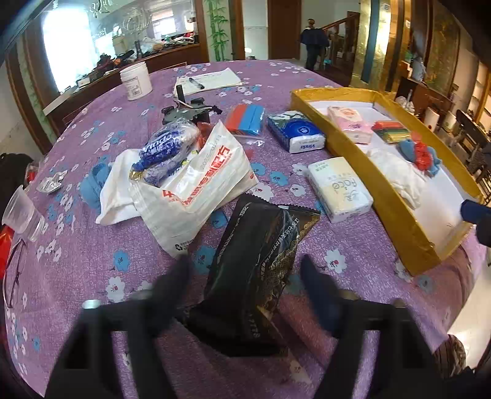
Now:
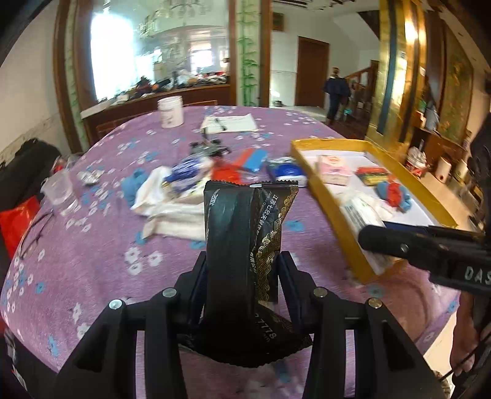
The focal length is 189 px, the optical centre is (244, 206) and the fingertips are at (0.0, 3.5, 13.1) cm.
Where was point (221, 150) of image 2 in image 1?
[205, 112]
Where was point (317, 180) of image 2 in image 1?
[342, 138]
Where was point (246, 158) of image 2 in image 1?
[240, 118]
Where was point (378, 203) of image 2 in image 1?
[411, 168]
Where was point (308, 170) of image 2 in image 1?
[327, 127]
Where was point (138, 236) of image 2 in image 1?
[116, 258]
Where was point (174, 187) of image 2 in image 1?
[149, 177]
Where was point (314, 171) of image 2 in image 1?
[335, 127]
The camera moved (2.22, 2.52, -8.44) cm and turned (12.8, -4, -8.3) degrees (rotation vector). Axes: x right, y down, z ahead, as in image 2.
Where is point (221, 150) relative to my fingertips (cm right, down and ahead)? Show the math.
In image 1: (205, 112)
Lens distortion: large, but it mostly cancels out here
With the camera's turn undone = (205, 112) rotated by (-12.8, 4, 8.3) degrees = (231, 157)
Disparity in x = 231 - 221 = 10 px
Pixels from centre = 231 - 244 = -13 px
Depth = (focal length * move right - pixels from centre * move ahead) / disparity = (189 * 2.22 - (-13) * (-8.44)) / 10 = (419.58 - 109.72) / 10 = 309.86 / 10 = 31.0 cm
Right of the camera ~ -4.0 cm
Down from the camera ~ -9.5 cm
From the fingertips = (right, down, depth) - fingertips = (-4.0, -9.5, 31.0) - (0.0, 3.5, 13.1) = (-4.0, -13.0, 17.9) cm
If I closed now, would that point be between the fingertips? no
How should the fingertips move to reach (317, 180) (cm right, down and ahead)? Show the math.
In image 1: (342, 138)
Lens distortion: too large to triangulate
Depth by eye ~ 27.1 cm
Right of the camera ~ 11.1 cm
Down from the camera ~ -4.1 cm
From the fingertips = (right, down, depth) - fingertips = (11.1, -4.1, 27.1) - (0.0, 3.5, 13.1) = (11.1, -7.6, 14.0) cm
If I closed now, would that point be between the fingertips? no
